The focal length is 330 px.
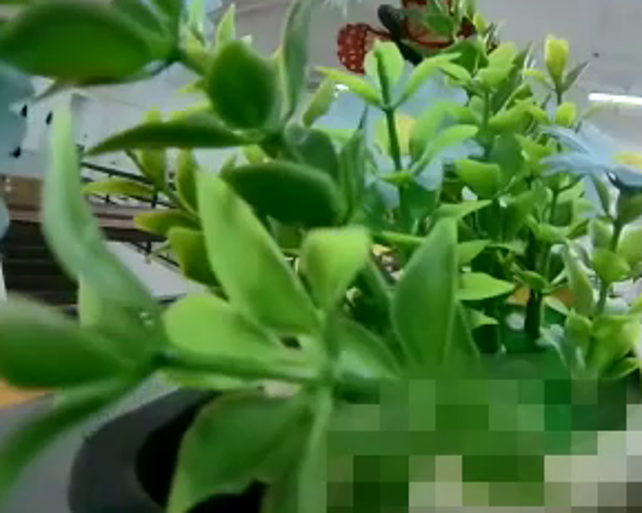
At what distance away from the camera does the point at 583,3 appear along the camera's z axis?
6.155ft

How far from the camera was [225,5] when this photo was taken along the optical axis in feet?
13.122

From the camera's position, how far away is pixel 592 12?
192.8cm

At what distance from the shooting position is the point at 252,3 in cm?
381.7

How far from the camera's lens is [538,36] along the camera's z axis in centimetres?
269.0
